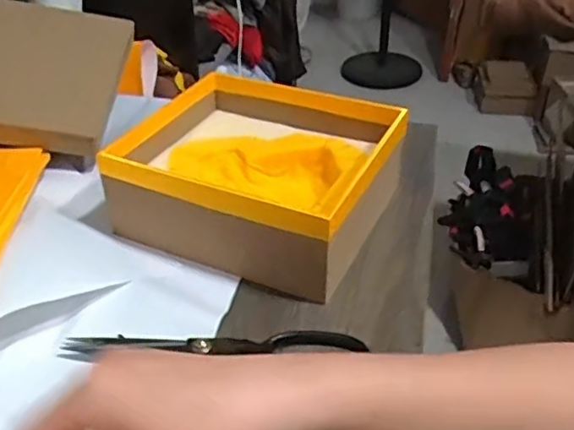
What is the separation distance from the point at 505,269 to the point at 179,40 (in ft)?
2.77

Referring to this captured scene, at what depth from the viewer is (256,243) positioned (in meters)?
0.59

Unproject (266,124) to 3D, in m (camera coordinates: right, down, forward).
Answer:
(-0.025, -0.111, 0.760)

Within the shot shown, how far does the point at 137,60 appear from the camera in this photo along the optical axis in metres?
1.05

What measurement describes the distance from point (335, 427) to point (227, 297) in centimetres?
28.8

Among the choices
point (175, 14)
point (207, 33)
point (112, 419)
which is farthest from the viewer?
point (207, 33)

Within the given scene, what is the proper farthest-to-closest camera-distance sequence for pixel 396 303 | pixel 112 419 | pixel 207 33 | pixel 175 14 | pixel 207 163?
pixel 207 33 → pixel 175 14 → pixel 207 163 → pixel 396 303 → pixel 112 419

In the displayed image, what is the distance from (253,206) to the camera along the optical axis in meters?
0.54

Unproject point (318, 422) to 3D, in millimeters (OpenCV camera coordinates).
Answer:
(14, 95, 283)

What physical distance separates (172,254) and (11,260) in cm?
15.1

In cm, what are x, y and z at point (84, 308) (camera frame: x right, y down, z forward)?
(-17.8, 8.2, 54.1)

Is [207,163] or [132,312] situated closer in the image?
[132,312]

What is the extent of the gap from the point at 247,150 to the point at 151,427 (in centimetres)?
45.8

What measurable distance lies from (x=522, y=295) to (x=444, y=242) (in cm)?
21.7

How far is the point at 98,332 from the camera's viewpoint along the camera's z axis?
527 millimetres

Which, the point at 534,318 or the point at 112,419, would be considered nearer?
the point at 112,419

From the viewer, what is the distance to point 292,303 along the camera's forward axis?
1.848 ft

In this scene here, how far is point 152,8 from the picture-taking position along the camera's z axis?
1284 millimetres

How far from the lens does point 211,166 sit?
0.68 metres

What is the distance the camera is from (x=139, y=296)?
21.98 inches

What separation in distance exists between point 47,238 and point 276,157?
261mm

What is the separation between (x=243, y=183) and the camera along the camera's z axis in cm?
68.1

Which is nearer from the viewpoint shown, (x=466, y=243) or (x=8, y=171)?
(x=8, y=171)
